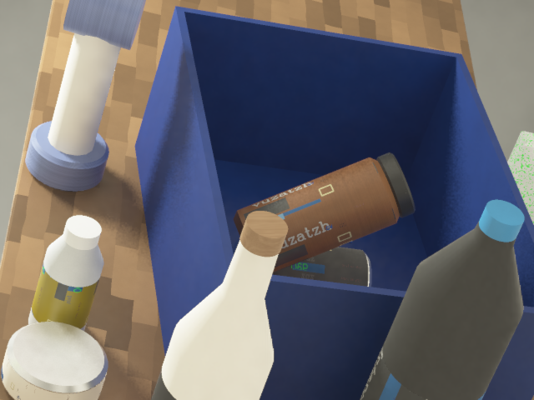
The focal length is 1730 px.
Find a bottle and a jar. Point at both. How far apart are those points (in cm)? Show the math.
Bottle: pixel (69, 275), depth ≈ 144.5 cm
Jar: pixel (337, 207), depth ≈ 150.0 cm
Offset in the image plane ≈ 23.3 cm
Depth offset = 150.0 − 144.5 = 5.5 cm
Total distance = √(offset in the image plane² + depth offset²) = √(23.3² + 5.5²) = 23.9 cm
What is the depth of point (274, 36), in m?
1.692
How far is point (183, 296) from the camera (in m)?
1.484
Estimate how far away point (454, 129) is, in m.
1.719
